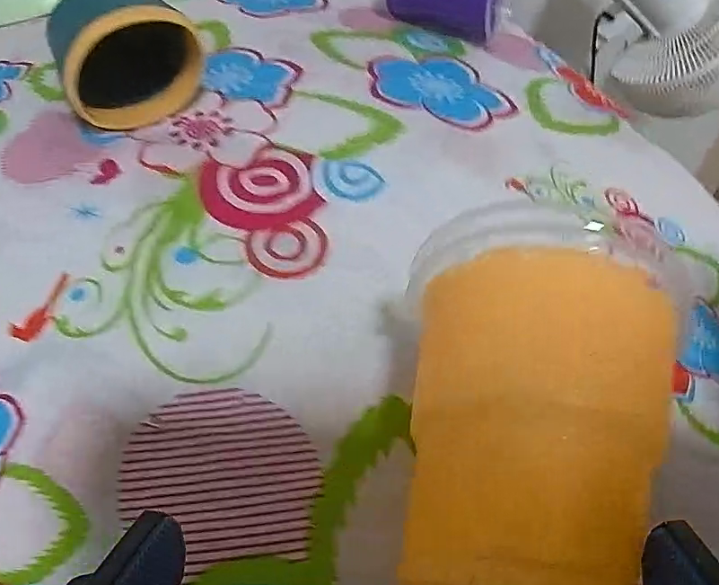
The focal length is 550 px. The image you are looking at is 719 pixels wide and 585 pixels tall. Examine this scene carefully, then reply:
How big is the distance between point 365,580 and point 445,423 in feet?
0.161

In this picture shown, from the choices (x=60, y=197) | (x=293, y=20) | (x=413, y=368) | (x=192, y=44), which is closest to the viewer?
(x=413, y=368)

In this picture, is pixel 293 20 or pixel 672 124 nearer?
pixel 293 20

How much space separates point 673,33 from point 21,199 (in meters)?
0.721

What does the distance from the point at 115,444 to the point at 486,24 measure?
318 mm

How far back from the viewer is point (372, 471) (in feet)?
0.480

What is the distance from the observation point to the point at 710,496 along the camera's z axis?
0.146 metres

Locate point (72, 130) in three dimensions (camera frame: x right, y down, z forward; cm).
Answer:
(-14.3, -8.3, 24.1)

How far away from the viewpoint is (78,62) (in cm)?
20.2

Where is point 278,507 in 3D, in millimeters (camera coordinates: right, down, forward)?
(-22, 56, 137)

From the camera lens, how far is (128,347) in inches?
6.49

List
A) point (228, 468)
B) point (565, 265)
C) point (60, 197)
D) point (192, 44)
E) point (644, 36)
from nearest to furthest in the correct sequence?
point (565, 265)
point (228, 468)
point (60, 197)
point (192, 44)
point (644, 36)

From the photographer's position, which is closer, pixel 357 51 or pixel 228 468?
pixel 228 468

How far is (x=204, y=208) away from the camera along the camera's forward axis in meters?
0.209

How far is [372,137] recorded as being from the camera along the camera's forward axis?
25.0cm

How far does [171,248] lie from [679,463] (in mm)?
192

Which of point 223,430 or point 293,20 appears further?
point 293,20

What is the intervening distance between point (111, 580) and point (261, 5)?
1.240 ft

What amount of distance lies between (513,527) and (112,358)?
0.129 metres

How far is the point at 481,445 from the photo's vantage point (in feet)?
0.346

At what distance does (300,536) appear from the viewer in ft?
0.434

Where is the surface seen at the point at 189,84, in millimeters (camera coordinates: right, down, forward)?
(-84, -103, 249)

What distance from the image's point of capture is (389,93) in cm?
28.0
